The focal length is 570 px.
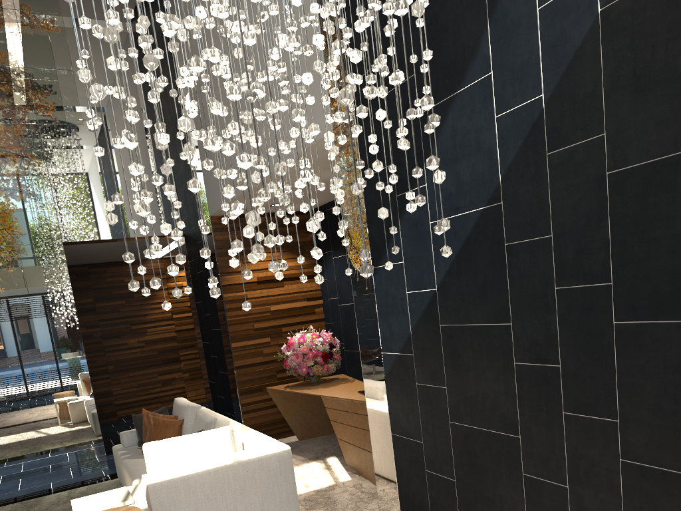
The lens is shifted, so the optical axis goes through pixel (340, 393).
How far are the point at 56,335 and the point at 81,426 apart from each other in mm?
1203

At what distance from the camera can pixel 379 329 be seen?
3.80 meters

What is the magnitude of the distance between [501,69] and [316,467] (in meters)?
4.16

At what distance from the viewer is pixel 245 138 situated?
239 cm

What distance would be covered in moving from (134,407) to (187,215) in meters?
4.39

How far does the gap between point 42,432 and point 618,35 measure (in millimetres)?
7336

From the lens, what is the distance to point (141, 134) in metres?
7.51

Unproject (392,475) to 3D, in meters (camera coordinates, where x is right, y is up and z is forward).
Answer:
(0.36, -0.58, 4.02)

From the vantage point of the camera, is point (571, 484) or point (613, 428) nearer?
point (613, 428)

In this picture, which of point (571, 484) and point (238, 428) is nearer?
point (571, 484)

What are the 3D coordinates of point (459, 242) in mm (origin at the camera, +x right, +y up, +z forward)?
(611, 772, 2937)

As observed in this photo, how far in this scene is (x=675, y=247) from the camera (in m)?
1.97

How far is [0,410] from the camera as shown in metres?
7.07

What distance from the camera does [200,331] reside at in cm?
810

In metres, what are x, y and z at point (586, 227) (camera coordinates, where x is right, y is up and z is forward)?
(0.97, 0.65, 2.26)

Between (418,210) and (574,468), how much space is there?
1.61 metres

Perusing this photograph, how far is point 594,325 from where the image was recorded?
7.59 ft

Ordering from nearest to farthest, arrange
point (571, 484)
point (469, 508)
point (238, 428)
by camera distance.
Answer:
point (571, 484) → point (469, 508) → point (238, 428)

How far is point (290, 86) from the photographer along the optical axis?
425 centimetres

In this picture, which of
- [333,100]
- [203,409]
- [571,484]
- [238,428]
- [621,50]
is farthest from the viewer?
[203,409]

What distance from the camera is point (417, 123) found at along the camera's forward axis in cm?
305

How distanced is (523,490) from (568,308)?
0.96 m
